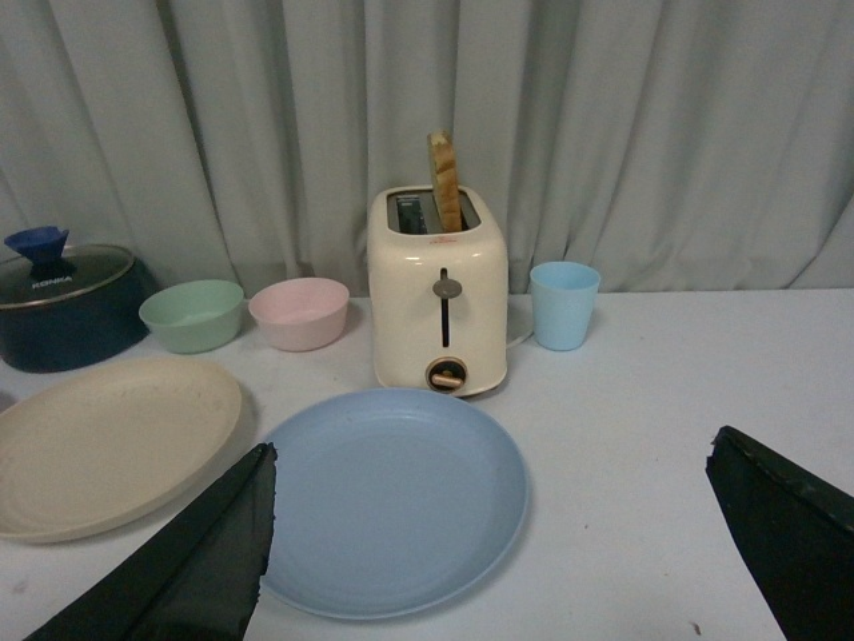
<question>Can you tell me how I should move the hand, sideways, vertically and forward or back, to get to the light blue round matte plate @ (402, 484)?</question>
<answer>left 30 mm / down 258 mm / forward 235 mm</answer>
